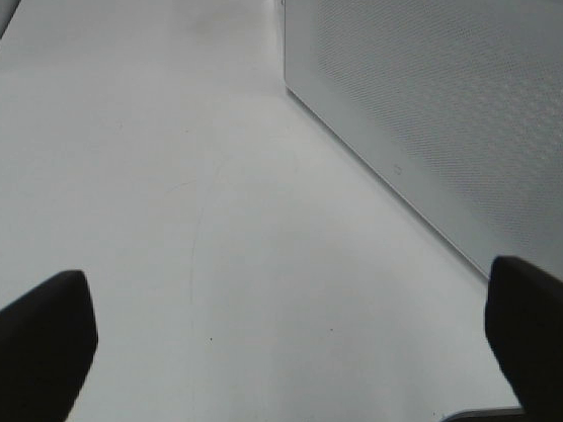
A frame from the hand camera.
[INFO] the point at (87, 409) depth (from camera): 0.358 meters.
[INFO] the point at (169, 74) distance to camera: 0.574 meters.
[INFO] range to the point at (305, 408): 0.355 meters.
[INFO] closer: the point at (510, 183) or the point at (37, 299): The point at (37, 299).
